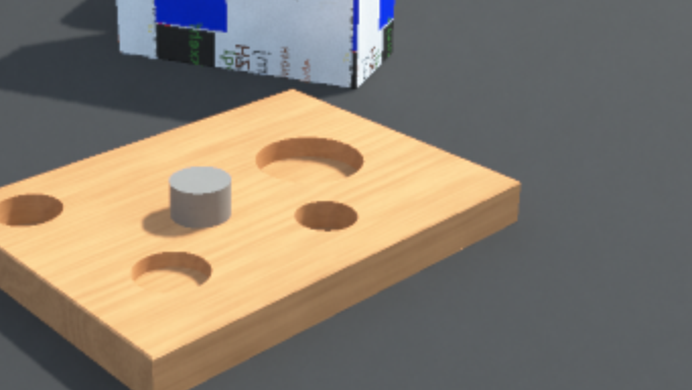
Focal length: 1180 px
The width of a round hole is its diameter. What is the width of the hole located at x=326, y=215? Around 17 millimetres
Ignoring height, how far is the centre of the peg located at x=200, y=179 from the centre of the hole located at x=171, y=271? Around 30 millimetres
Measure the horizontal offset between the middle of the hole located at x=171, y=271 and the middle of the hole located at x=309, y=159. Around 72 millimetres
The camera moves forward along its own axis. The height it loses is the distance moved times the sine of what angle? Around 27°
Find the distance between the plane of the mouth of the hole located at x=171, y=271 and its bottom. Around 4 millimetres
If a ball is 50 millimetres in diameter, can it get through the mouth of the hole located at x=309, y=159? No
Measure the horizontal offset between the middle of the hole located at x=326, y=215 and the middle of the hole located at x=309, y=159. Around 35 millimetres
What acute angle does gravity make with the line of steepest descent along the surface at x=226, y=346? Around 0°
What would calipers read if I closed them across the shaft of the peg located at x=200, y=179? Around 16 millimetres
